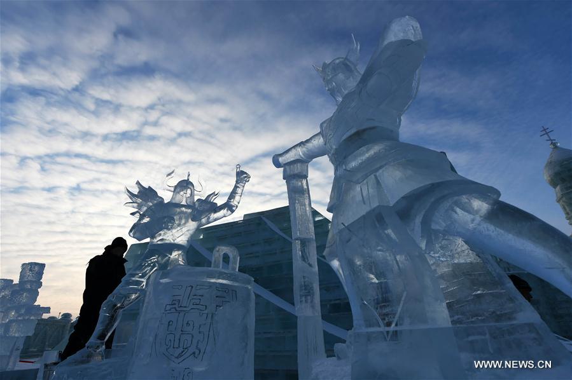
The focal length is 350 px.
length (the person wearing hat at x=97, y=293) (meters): 1.55
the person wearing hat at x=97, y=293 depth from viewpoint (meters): 3.96
